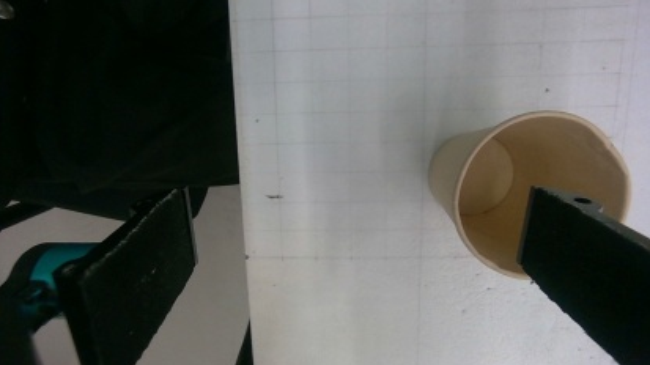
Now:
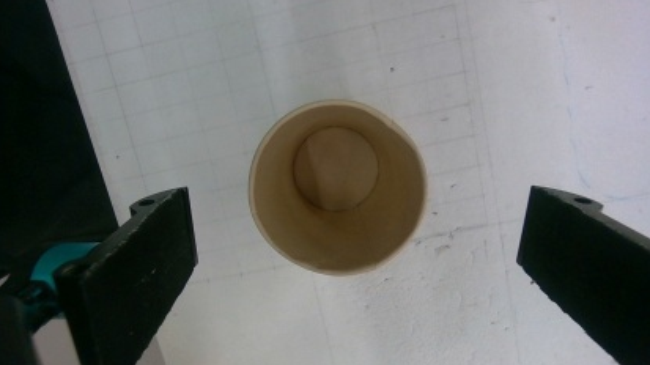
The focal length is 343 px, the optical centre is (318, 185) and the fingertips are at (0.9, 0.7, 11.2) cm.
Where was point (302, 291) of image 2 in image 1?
[406, 285]
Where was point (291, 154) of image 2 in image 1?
[432, 155]
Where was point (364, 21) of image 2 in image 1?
[533, 38]
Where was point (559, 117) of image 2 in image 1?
out of view
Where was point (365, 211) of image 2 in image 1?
[493, 219]
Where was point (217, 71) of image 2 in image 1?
[378, 58]
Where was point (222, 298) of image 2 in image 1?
[326, 277]
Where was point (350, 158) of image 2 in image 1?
[487, 166]
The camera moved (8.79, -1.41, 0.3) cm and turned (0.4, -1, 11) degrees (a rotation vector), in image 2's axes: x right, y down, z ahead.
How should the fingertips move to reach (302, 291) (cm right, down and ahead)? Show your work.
Match in image 1: (406, 285)
Lens distortion: small
Without the rotation = (406, 285) rotated by (-0.4, 1, -11) degrees = (430, 269)
Parallax in x = 430 - 302 = 128 px
Pixels from centre = 430 - 318 = 112 px
Depth = (focal length * move right - pixels from centre * move ahead) / parallax = (343 * 8.79 - 112 * 0.3) / 128 = (3014.97 - 33.6) / 128 = 2981.37 / 128 = 23.3 cm
Right of the camera = (x - centre x) * depth / focal length = (302 - 318) * 23.3 / 343 = -1.1 cm
Down from the camera = (y - centre y) * depth / focal length = (291 - 185) * 23.3 / 343 = 7.2 cm
From the fingertips = (right, down, depth) - fingertips = (-1.1, 7.2, 23.3) - (0.9, 0.7, 11.2) = (-2.0, 6.5, 12.1) cm
Would the fingertips close on that exact spot? no
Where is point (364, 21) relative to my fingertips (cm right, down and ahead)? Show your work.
Match in image 1: (533, 38)
Lens distortion: small
Without the rotation = (533, 38) rotated by (-0.4, 1, -11) degrees = (508, 0)
Parallax in x = 508 - 364 = 144 px
Pixels from centre = 508 - 318 = 190 px
Depth = (focal length * move right - pixels from centre * move ahead) / parallax = (343 * 8.79 - 190 * 0.3) / 144 = (3014.97 - 57) / 144 = 2957.97 / 144 = 20.5 cm
Right of the camera = (x - centre x) * depth / focal length = (364 - 318) * 20.5 / 343 = 2.7 cm
Down from the camera = (y - centre y) * depth / focal length = (21 - 185) * 20.5 / 343 = -9.8 cm
From the fingertips = (right, down, depth) - fingertips = (2.7, -9.8, 20.5) - (0.9, 0.7, 11.2) = (1.8, -10.5, 9.3) cm
Would the fingertips close on that exact spot? no
